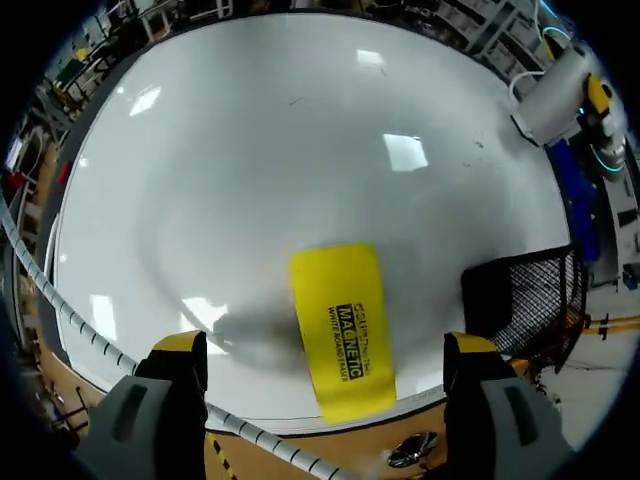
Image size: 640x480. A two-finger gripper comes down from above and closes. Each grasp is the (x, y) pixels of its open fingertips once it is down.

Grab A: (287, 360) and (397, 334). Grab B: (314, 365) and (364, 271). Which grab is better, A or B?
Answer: A

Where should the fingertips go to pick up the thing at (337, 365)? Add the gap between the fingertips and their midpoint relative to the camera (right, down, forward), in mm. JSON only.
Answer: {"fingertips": [[286, 345], [393, 322]], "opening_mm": 72, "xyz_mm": [11, 58, 126]}

